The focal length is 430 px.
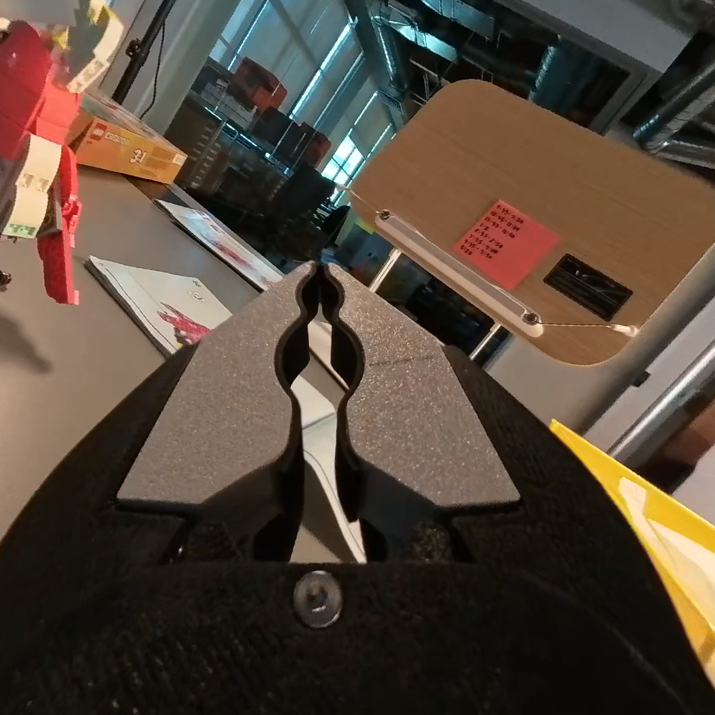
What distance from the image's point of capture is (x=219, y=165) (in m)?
3.75

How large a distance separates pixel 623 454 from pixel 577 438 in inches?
165.61

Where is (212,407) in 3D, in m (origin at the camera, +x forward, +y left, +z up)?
(0.080, 0.028, -0.009)

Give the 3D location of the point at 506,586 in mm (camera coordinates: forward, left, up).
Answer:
(57, -18, -27)

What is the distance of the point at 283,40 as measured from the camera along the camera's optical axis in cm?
424.2

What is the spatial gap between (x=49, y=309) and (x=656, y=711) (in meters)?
0.28

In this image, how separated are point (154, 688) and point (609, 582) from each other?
0.183 feet

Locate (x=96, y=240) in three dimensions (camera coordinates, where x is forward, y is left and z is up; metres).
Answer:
(0.339, 0.226, 0.103)

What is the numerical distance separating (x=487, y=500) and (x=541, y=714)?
2.6 cm

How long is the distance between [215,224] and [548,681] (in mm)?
708

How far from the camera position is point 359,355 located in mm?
96

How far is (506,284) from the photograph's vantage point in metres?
0.46

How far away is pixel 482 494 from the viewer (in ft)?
0.23

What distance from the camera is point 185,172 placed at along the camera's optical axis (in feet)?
11.46

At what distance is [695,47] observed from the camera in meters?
2.52

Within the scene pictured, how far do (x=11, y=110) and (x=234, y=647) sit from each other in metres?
0.23

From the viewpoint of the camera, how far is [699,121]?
282.5 centimetres

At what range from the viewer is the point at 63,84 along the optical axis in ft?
0.56
